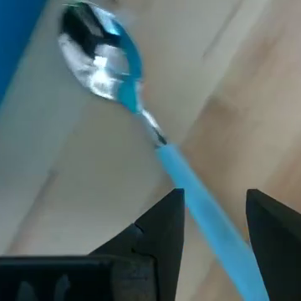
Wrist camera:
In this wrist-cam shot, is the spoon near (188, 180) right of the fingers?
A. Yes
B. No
B. No
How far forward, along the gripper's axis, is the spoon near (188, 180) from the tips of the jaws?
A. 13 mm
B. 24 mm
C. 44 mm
A. 13 mm
